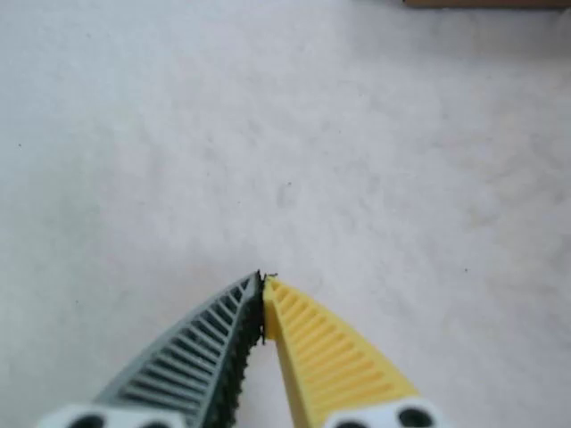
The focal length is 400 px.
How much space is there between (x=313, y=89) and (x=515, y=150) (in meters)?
0.109

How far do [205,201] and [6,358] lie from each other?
13.7 centimetres

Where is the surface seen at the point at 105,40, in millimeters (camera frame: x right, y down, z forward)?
(-121, -117, 274)

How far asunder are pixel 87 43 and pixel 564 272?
12.16 inches

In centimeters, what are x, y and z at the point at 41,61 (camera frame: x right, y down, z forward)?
(-16.9, -10.6, 28.0)

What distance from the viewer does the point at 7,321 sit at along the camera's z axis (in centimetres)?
22.5

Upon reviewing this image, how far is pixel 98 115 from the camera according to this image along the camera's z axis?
25.3 cm

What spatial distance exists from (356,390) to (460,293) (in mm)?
107

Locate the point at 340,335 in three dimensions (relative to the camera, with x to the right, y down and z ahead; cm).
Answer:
(1.4, 3.2, 10.4)

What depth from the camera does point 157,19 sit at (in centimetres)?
27.6

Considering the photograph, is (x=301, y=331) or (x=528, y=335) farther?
(x=528, y=335)

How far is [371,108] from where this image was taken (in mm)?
218

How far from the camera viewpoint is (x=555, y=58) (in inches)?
7.90

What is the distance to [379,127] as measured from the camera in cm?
21.4

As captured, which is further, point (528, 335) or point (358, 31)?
point (358, 31)

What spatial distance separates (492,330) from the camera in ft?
0.552

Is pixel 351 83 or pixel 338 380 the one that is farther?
pixel 351 83

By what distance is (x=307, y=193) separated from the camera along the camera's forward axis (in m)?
0.205

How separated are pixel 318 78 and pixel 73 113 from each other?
0.156 meters

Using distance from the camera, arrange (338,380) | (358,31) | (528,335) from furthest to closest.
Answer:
(358,31)
(528,335)
(338,380)

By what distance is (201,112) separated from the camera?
24.3 centimetres

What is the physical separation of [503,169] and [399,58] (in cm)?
8.3

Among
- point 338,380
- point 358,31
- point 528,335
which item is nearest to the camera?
point 338,380
